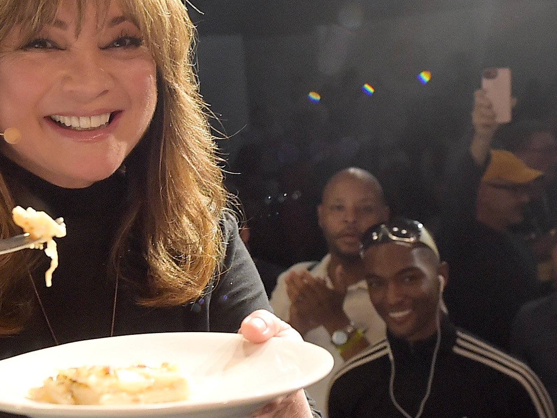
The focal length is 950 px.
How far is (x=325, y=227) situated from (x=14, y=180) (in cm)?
169

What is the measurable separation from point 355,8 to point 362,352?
3.11 feet

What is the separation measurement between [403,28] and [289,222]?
0.61m

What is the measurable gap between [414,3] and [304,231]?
0.67 metres

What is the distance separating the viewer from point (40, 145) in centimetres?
109

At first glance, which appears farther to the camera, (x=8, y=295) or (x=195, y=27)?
(x=195, y=27)

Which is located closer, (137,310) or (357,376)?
(137,310)

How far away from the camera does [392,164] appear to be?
8.86ft

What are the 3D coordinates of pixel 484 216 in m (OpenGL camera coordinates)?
(0.54, -0.02, -2.62)

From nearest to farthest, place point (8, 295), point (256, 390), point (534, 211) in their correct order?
point (256, 390)
point (8, 295)
point (534, 211)

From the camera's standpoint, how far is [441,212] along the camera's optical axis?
2659 mm

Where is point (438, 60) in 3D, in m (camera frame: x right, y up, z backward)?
(0.41, 0.39, -2.65)

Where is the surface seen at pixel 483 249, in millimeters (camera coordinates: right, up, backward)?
(535, -113, -2606)

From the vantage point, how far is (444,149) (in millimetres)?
2637

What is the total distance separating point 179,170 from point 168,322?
203 mm

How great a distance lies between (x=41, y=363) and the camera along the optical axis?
0.95 meters

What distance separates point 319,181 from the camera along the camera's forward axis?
277cm

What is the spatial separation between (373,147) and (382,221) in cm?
21

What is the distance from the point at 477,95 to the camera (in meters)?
2.62

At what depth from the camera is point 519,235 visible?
8.38 ft

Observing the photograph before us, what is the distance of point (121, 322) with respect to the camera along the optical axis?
1.13 m

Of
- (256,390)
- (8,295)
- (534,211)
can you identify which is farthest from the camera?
(534,211)
